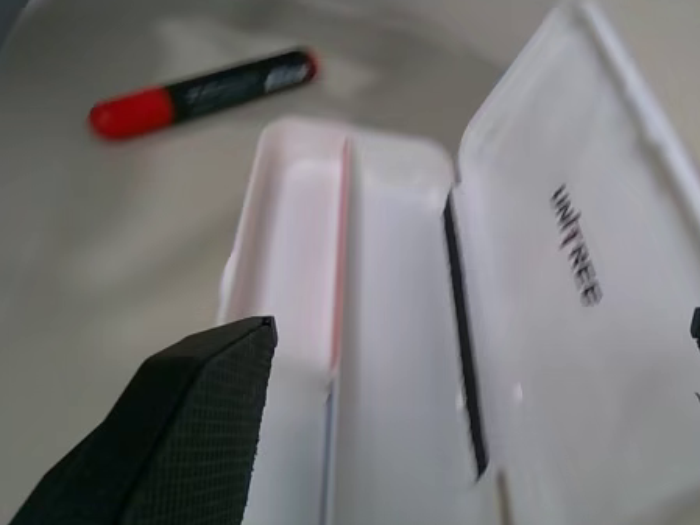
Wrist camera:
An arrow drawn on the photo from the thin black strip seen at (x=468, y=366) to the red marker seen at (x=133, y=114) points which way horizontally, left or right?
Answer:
Left
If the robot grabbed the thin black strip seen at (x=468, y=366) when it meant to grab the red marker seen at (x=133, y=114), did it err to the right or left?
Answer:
Right
